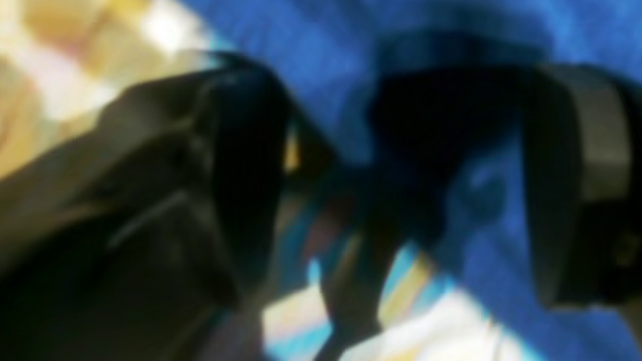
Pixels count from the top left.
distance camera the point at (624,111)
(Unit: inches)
3.0
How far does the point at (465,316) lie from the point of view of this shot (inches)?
5.8
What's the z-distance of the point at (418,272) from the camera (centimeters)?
14.0
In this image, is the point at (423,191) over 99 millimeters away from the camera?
Yes
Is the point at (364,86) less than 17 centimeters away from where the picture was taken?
Yes
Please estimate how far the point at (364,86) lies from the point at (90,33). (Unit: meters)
0.054
